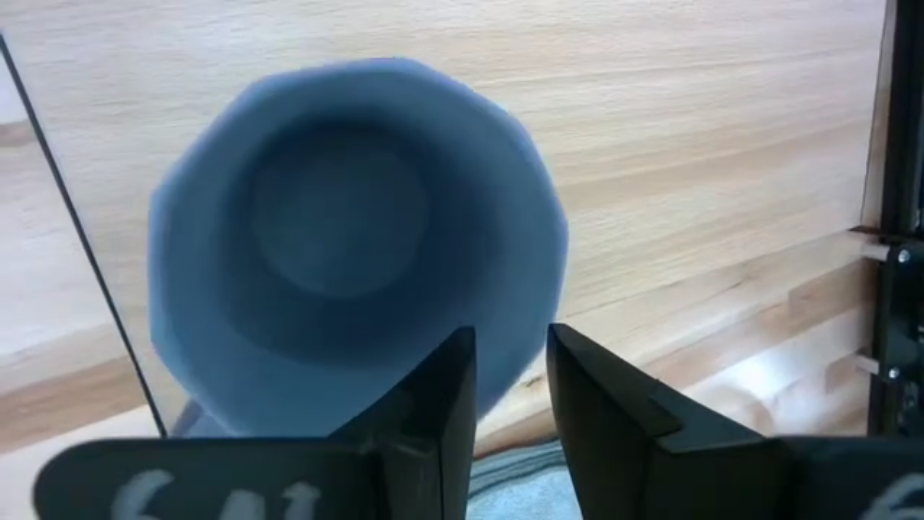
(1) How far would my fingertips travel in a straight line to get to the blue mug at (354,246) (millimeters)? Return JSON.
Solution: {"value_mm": 88}
